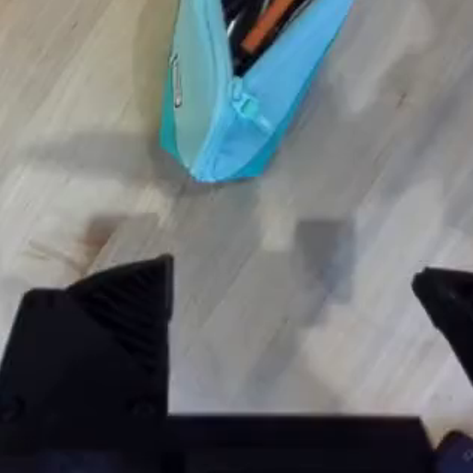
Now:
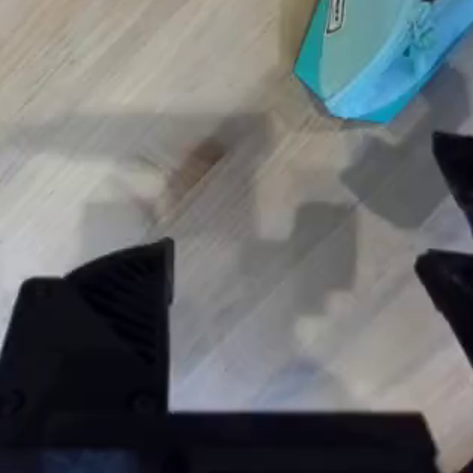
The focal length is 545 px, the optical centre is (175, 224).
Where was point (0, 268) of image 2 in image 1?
out of view
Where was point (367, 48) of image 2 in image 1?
[203, 125]
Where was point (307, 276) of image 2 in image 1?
[215, 333]
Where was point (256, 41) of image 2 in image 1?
[119, 121]
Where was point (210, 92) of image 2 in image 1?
[85, 178]
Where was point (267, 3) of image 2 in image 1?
[122, 85]
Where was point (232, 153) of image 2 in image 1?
[118, 231]
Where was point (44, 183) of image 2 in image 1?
out of view
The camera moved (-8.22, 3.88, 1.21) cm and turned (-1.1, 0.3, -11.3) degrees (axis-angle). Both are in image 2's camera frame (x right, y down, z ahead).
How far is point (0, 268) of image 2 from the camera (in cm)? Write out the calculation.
Match in image 1: out of view, so can't triangulate
Estimated depth ≈ 37.5 cm
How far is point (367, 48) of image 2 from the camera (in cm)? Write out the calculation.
Match in image 1: (203, 125)
Lens distortion: small
With the camera's turn undone = (203, 125) rotated by (1.1, -0.3, 11.3) degrees = (220, 121)
Disparity in x = 220 - 367 = -147 px
Pixels from centre = 220 - 175 = 45 px
Depth = (focal length * move right - pixels from centre * move ahead) / disparity = (545 * (-8.22) - 45 * 1.21) / (-147) = (-4479.9 - 54.45) / (-147) = -4534.35 / (-147) = 30.8 cm
